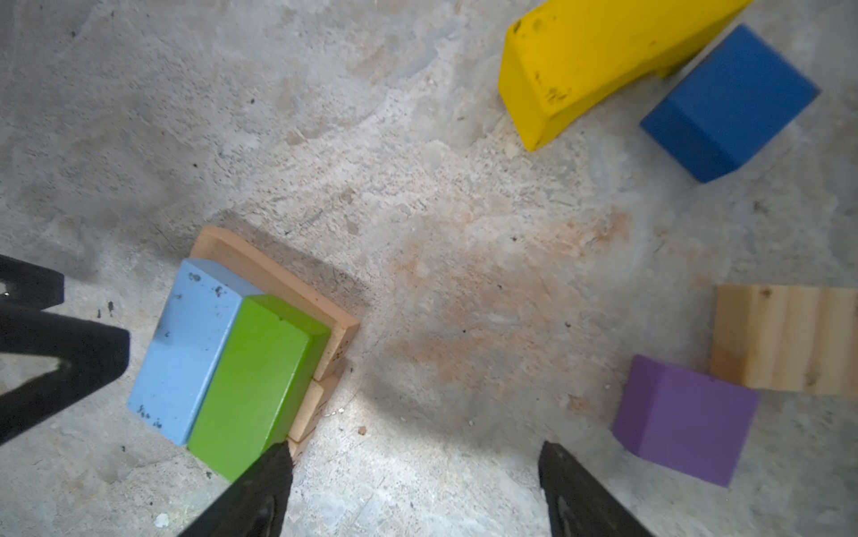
Asked to hand over the right-hand one of the two as seen in the picture, which would you give, the green wooden bar or the dark-blue wooden cube near (743, 94)?
Answer:
The dark-blue wooden cube.
Cutting away the image from the bottom up, is the green wooden bar gone before the dark-blue wooden cube near (743, 94)?
Answer:
Yes.
Sweeping across the image from its right edge, which of the dark-blue wooden cube near (743, 94) or the green wooden bar would the gripper draw level with first?
Answer:
The dark-blue wooden cube.
If the gripper's shell got scuffed by the yellow arched wooden block near (579, 47), which side, right or left in the camera's view, would the scuff least likely be on?
Answer:
Left.
Would pulling the purple wooden cube near (683, 416) to the right bring it closer to the centre of the photo?
Answer:
No.
